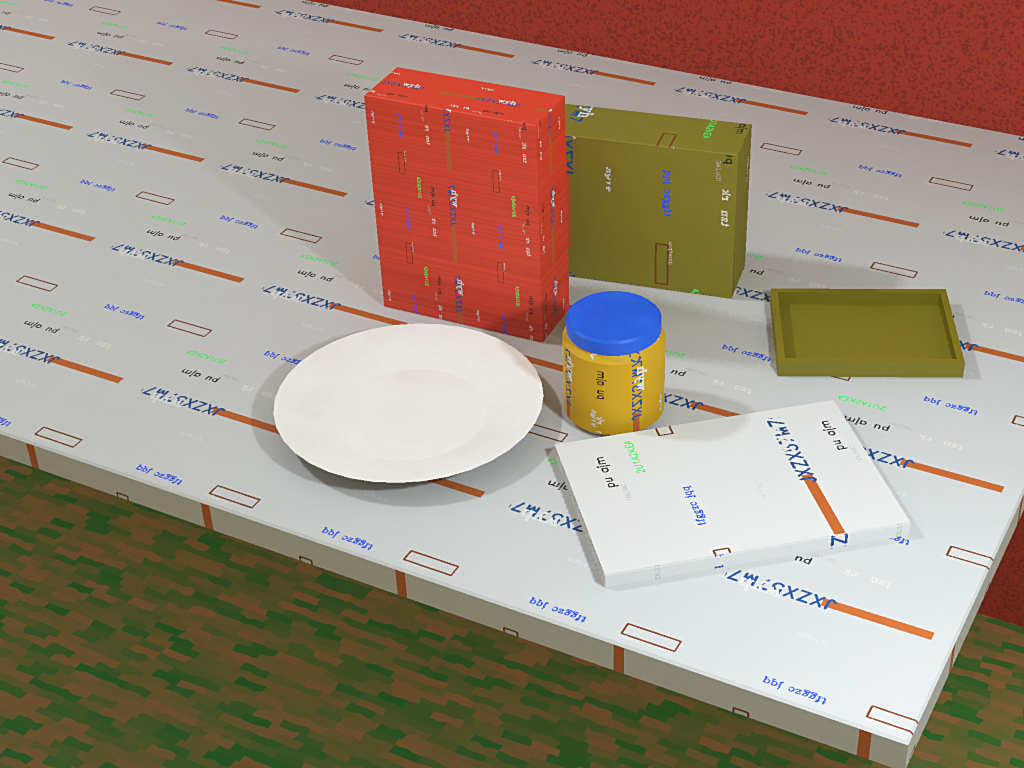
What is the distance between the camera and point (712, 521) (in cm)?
131.8

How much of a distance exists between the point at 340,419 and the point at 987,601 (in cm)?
108.4

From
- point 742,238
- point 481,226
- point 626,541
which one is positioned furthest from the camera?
point 742,238

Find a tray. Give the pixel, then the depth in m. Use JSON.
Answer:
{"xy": [865, 333], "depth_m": 1.535}

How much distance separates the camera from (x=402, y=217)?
1.537 metres

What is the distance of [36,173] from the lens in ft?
6.065

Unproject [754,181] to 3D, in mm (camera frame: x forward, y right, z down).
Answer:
(1775, 251, -210)

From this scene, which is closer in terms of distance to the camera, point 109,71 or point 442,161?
point 442,161

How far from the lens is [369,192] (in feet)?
5.862

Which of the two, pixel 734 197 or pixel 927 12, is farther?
pixel 927 12

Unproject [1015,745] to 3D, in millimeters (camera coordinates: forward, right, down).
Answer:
(2028, 596, 428)

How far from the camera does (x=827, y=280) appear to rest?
63.58 inches

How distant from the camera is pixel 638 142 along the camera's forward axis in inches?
60.35

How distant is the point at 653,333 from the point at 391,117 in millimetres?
304

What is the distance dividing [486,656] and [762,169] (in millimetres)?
750

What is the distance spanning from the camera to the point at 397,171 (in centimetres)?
151.0

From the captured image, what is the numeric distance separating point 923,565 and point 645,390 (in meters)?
0.266

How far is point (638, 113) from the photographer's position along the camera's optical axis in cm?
157.9

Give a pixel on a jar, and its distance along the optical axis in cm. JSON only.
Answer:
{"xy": [613, 363], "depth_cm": 138.1}
